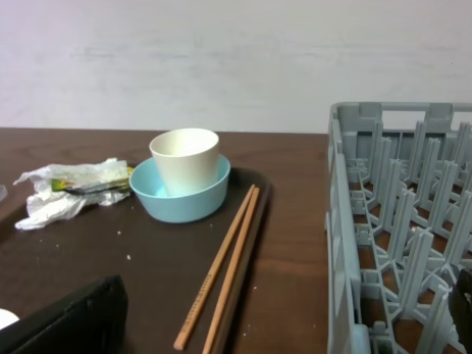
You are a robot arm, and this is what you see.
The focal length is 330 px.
how much further forward from the gripper tips to the bowl located at [171, 209]
Use a full sentence.
The axial distance from the jaws to the bowl located at [171, 209] is 24.6 centimetres.
How far should the hand move laterally to line up with the bowl located at [171, 209]? Use a full sentence.
The lateral move that lines the hand up with the bowl located at [171, 209] is 12.5 centimetres to the left.
